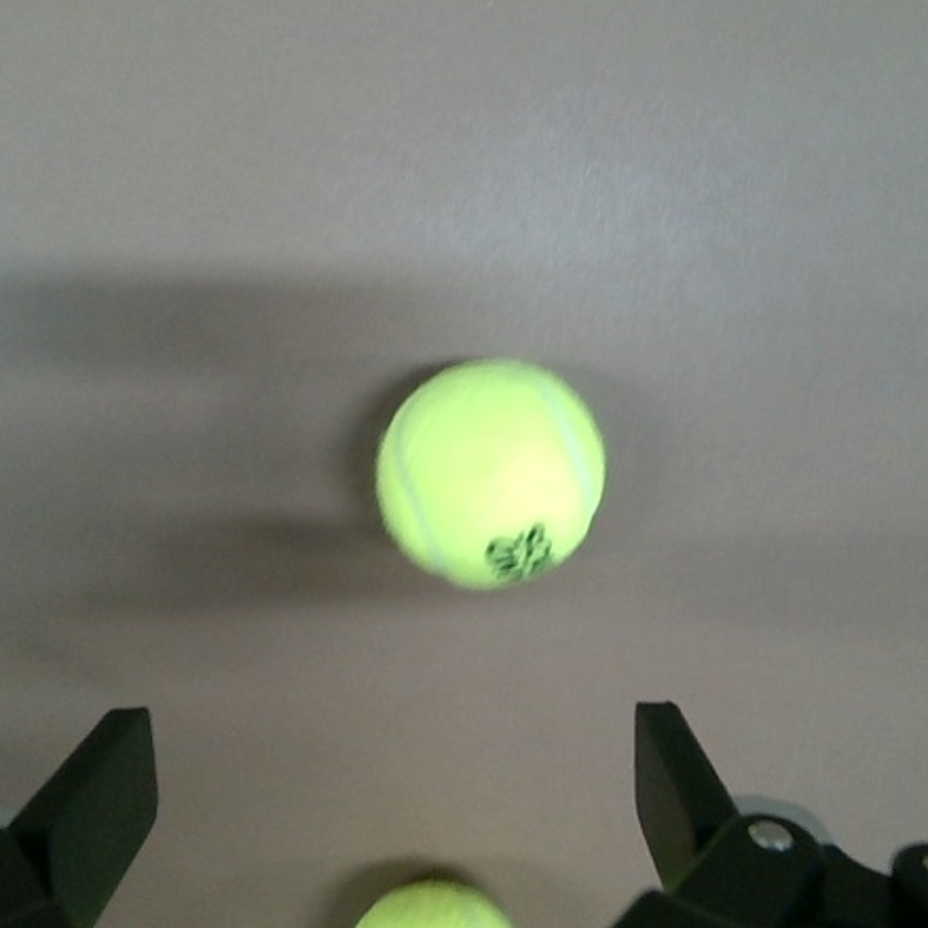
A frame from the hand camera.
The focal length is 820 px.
- Please say distance from gripper finger tip until the yellow-green tennis ball near (493, 451). A rough figure will do.
- Around 8 centimeters
